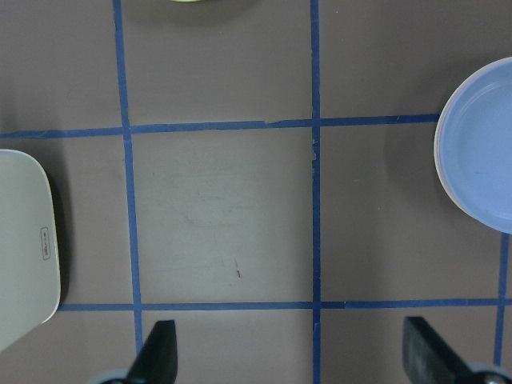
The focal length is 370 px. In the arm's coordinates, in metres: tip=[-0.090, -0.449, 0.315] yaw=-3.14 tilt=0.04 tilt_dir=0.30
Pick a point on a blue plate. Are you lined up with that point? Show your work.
Blue plate: pixel (474, 134)
Going straight down, the gripper lands at: (276, 208)
Gap right in the picture: about 0.242 m
Gap up in the picture: about 0.095 m
Picture right, in the arm's axes = (cos(yaw), sin(yaw)) = (cos(-3.14), sin(-3.14)) = (-1.000, -0.002)
Picture up, in the arm's axes = (-sin(yaw), cos(yaw)) = (0.002, -1.000)
Move = gap right * picture right + gap up * picture up = 0.242 * (-1.000, -0.002) + 0.095 * (0.002, -1.000) = (-0.242, -0.095) m
New position = tip + move = (-0.090, -0.449) + (-0.242, -0.095) = (-0.332, -0.544) m
Length of the move = sqrt((-0.242)^2 + (-0.095)^2) = 0.260 m
Lined up (within 0.02 m)? 0.260 >= 0.02, so no
